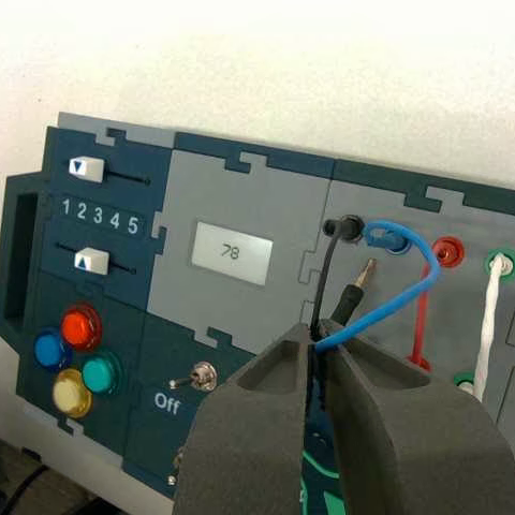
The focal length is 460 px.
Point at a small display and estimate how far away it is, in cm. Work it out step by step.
Pixel: (232, 252)
Edge pixels: (225, 273), (237, 232)
Size in pixels = sqrt((237 - 225)^2 + (273 - 232)^2) = 43 px
Physical size ≈ 2.4 cm
Distance from the camera = focal length * physical size / size in pixels = 460 * 2.4 / 43 = 25.7 cm
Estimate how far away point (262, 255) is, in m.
0.241
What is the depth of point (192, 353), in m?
0.263
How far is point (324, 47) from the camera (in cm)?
31.0
